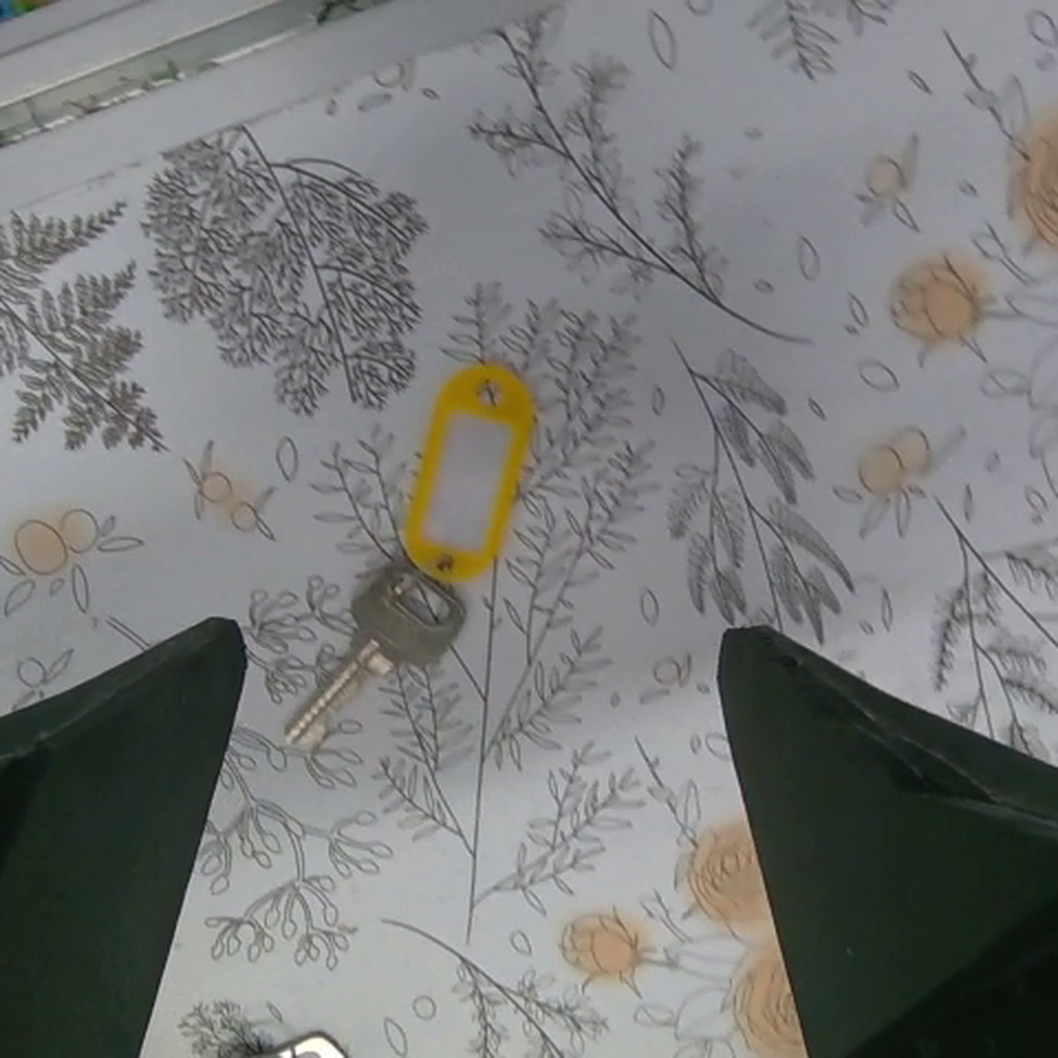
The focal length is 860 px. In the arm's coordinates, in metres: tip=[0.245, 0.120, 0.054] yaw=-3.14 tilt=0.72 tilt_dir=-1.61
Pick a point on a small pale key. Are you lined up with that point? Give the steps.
Small pale key: pixel (408, 616)
Going straight down, the gripper lands at: (472, 587)
Offset right in the picture ≈ -0.014 m
Offset up in the picture ≈ -0.007 m
Picture right, in the arm's axes = (cos(yaw), sin(yaw)) = (cos(-3.14), sin(-3.14)) = (-1.000, -0.002)
Picture up, in the arm's axes = (-sin(yaw), cos(yaw)) = (0.002, -1.000)
Move = offset right · picture right + offset up · picture up = -0.014 · (-1.000, -0.002) + (-0.007) · (0.002, -1.000) = (0.014, 0.007) m
New position = tip + move = (0.245, 0.120) + (0.014, 0.007) = (0.259, 0.127) m
Distance to move = √(0.014² + 0.007²) = 0.016 m
Lined up (within 0.02 m)? 0.016 < 0.02, so yes
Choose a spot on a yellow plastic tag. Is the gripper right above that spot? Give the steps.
Yellow plastic tag: pixel (481, 428)
Going straight down, the gripper lands at: (472, 587)
Offset right in the picture ≈ 0.002 m
Offset up in the picture ≈ 0.036 m
Picture right, in the arm's axes = (cos(yaw), sin(yaw)) = (cos(-3.14), sin(-3.14)) = (-1.000, -0.002)
Picture up, in the arm's axes = (-sin(yaw), cos(yaw)) = (0.002, -1.000)
Move = offset right · picture right + offset up · picture up = 0.002 · (-1.000, -0.002) + 0.036 · (0.002, -1.000) = (-0.002, -0.036) m
New position = tip + move = (0.245, 0.120) + (-0.002, -0.036) = (0.243, 0.084) m
Distance to move = √((-0.002)² + (-0.036)²) = 0.036 m
Lined up (within 0.02 m)? 0.036 ≥ 0.02, so no
